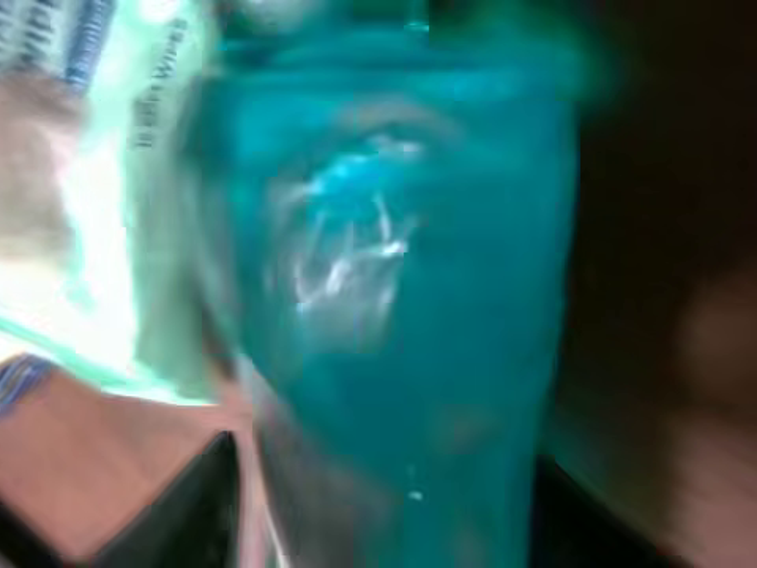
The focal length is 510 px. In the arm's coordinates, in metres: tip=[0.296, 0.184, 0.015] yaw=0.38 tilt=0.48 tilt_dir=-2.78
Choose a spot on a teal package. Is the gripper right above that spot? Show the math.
Teal package: pixel (382, 144)
Spot straight below the gripper: (401, 393)
Gap right in the picture ≈ 0.009 m, after correcting for the viewing angle (in raw pixels, the point is left of the landing spot)
Gap up in the picture ≈ 0.060 m
Picture right, in the arm's axes = (cos(yaw), sin(yaw)) = (cos(0.38), sin(0.38)) = (0.929, 0.371)
Picture up, in the arm's axes = (-sin(yaw), cos(yaw)) = (-0.371, 0.929)
Move = gap right * picture right + gap up * picture up = 0.009 * (0.929, 0.371) + 0.060 * (-0.371, 0.929) = (-0.014, 0.059) m
Goal = tip + move = (0.296, 0.184) + (-0.014, 0.059) = (0.282, 0.243) m
Distance to move = sqrt((-0.014)^2 + 0.059^2) = 0.061 m
Lined up (within 0.02 m)? 0.061 >= 0.02, so no
